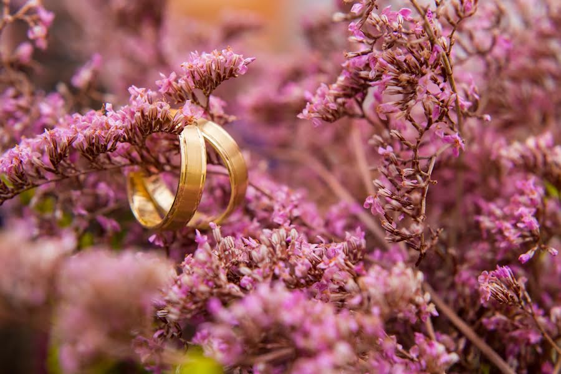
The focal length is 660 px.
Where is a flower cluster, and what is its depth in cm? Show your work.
Position in the image: (203, 74)
Edge pixels: (159, 91), (253, 58)
Apparent size = √((253 - 159)² + (91 - 58)²) = 100 px
Physical size ≈ 1.9 cm
Distance = focal length · physical size / apparent size = 660 · 1.9 / 100 = 12.5 cm
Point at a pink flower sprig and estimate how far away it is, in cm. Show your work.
Position in the image: (262, 268)
Edge pixels: (169, 290), (361, 253)
Apparent size = √((361 - 169)² + (290 - 253)²) = 196 px
Physical size ≈ 3.4 cm
Distance = focal length · physical size / apparent size = 660 · 3.4 / 196 = 11.4 cm
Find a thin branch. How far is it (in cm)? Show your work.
Position in the image: (333, 187)
Edge pixels: (283, 148), (389, 244)
Apparent size = √((389 - 283)² + (244 - 148)²) = 143 px
Physical size ≈ 4.0 cm
Distance = focal length · physical size / apparent size = 660 · 4.0 / 143 = 18.5 cm
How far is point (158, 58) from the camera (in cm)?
22.5
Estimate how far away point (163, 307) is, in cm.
11.9
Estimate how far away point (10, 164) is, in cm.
12.4
